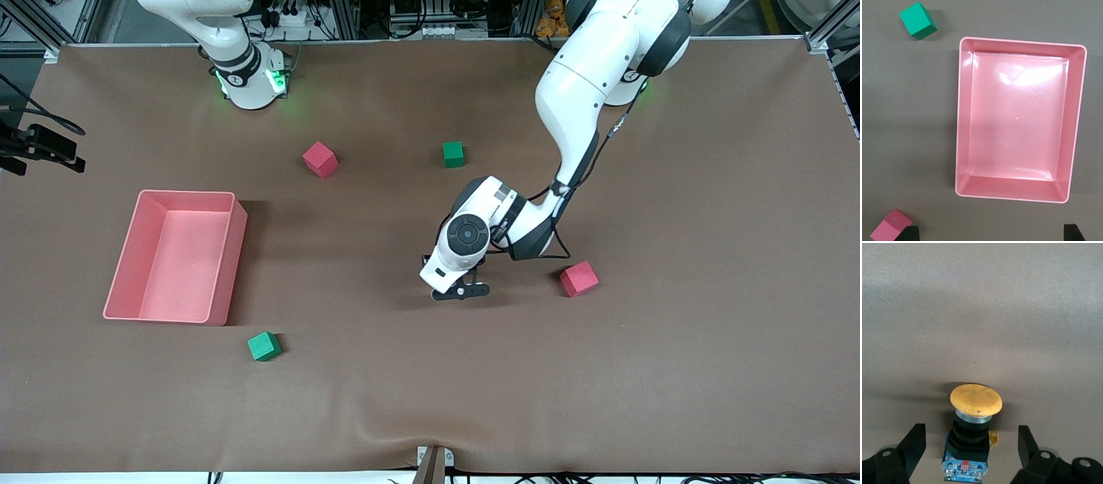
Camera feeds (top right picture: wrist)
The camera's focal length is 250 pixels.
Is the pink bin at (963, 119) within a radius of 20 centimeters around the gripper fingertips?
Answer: No.
